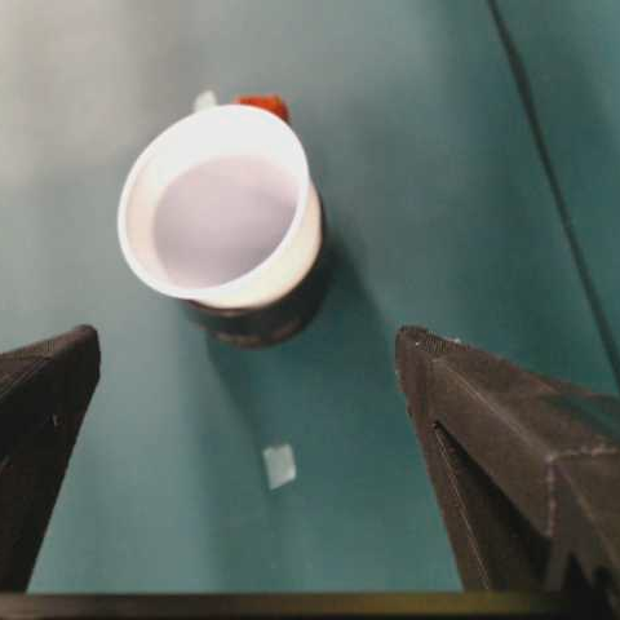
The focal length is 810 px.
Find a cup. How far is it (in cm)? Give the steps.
Position in the image: (222, 220)
Endpoints: (186, 118), (259, 345)
Size in pixels = √((259 − 186)² + (345 − 118)²) = 238 px
Real size ≈ 10.5 cm
Distance from the camera = focal length × real size / size in pixels = 810 × 10.5 / 238 = 35.7 cm
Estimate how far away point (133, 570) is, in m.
0.352
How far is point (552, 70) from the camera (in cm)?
39.7
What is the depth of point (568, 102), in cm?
39.1
